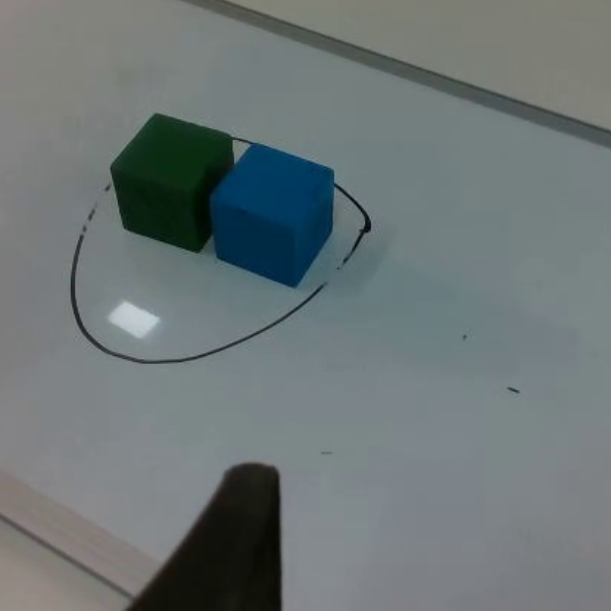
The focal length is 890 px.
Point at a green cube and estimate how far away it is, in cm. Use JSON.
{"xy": [165, 175], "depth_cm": 47.2}
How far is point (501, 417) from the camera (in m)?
0.438
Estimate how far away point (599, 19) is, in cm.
67.2
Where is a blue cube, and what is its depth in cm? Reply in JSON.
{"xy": [273, 205], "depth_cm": 45.8}
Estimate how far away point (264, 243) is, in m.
0.468
